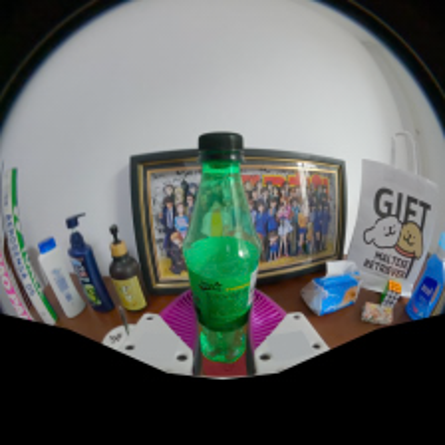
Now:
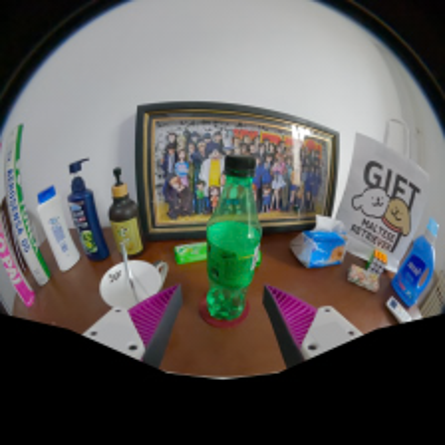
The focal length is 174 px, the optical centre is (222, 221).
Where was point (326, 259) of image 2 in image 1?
[339, 302]
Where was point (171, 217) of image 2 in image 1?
[175, 272]
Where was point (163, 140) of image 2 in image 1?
[161, 192]
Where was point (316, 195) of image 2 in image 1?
[326, 233]
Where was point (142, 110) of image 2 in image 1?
[135, 161]
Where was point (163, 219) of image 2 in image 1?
[166, 274]
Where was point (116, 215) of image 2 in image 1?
[116, 273]
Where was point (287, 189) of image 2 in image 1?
[295, 233]
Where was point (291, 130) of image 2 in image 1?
[294, 168]
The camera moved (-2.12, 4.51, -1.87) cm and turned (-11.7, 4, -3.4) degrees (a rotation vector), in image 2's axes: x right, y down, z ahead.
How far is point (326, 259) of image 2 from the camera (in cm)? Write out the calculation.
In image 1: (339, 302)
Lens distortion: too large to triangulate
Depth by eye ≈ 37.7 cm
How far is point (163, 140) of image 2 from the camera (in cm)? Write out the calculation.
In image 1: (161, 192)
Lens distortion: too large to triangulate
Depth by eye ≈ 37.4 cm
